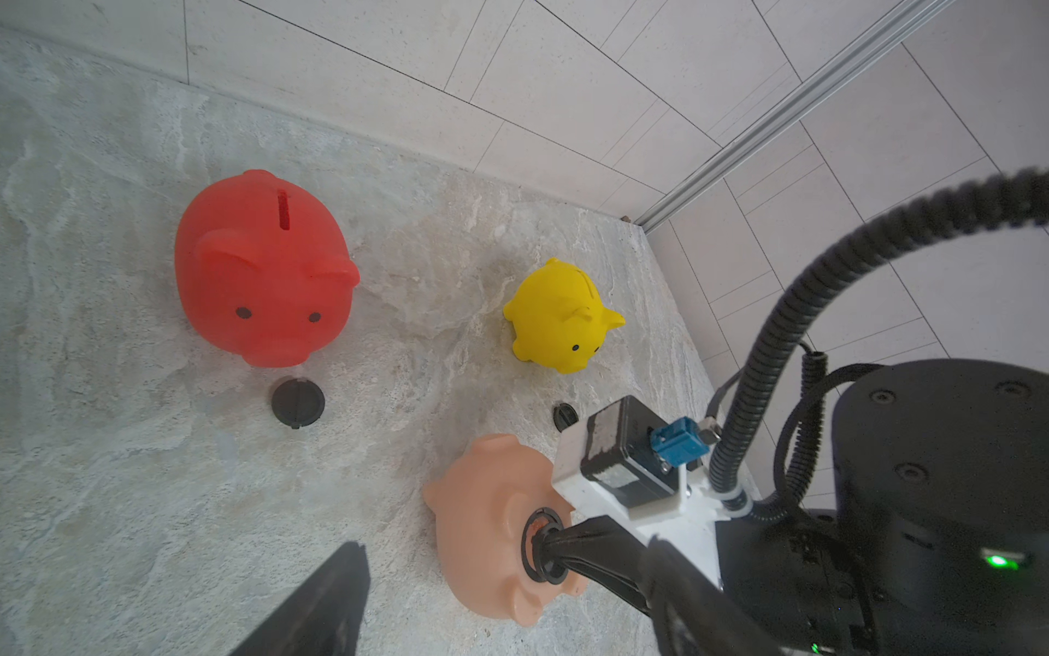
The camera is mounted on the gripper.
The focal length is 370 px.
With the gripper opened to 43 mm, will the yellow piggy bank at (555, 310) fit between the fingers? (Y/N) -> N
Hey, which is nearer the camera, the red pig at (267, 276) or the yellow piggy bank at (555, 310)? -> The red pig is nearer the lens.
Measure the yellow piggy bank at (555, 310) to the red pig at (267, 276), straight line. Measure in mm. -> Close to 252 mm.
